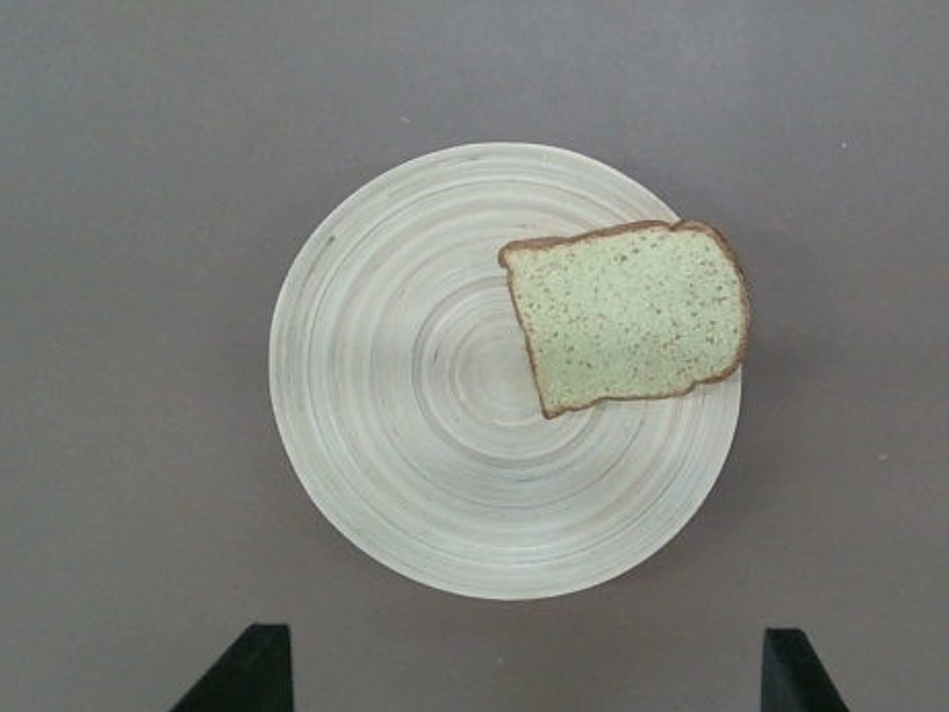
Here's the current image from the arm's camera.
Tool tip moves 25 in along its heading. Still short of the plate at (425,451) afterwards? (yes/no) No.
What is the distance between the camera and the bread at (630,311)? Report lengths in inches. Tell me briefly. The depth is 19.3 in.
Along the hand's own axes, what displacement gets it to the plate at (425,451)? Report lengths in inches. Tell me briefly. Move 3.8 in left, 1.8 in down and 14.9 in forward.
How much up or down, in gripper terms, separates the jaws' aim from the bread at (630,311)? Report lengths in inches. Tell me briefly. 2.1 in up.
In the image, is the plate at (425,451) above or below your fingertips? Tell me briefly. The plate at (425,451) appears above the fingertips in the image.
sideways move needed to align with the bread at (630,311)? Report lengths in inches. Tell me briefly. Maybe 1.6 in right.
